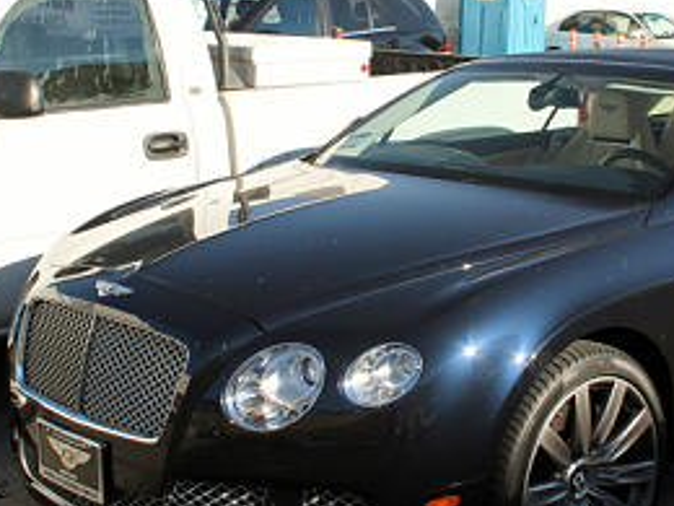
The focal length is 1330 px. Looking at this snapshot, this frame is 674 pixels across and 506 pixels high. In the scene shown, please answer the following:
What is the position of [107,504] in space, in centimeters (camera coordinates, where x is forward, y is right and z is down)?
(361, -60, 66)

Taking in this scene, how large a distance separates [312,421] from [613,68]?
6.99ft

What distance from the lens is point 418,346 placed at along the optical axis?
11.0 feet

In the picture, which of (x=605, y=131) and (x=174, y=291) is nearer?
(x=174, y=291)

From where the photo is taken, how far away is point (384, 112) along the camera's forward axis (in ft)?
17.4

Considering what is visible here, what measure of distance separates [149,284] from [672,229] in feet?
5.20

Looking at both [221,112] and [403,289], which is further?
[221,112]

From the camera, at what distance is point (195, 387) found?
3.41 metres

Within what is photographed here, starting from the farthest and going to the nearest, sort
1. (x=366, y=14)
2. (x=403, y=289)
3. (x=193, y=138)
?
(x=366, y=14), (x=193, y=138), (x=403, y=289)

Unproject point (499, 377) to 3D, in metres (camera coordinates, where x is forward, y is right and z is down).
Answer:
(3.41, 0.42, 0.32)

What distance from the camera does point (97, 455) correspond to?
11.8 feet

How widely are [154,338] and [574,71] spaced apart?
2118mm

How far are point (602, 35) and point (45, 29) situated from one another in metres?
19.0

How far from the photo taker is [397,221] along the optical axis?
13.1 ft

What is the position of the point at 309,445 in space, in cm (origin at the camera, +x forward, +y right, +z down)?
(332, -6, 47)

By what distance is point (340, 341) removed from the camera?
3.36 meters

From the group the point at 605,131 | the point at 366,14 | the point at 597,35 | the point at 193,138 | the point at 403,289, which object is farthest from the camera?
the point at 597,35

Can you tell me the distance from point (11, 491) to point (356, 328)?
184 cm

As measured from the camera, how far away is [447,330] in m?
3.39

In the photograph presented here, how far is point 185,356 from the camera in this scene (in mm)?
3457

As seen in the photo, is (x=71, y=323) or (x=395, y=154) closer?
(x=71, y=323)

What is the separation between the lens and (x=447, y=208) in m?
4.09

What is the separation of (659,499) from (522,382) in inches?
38.1
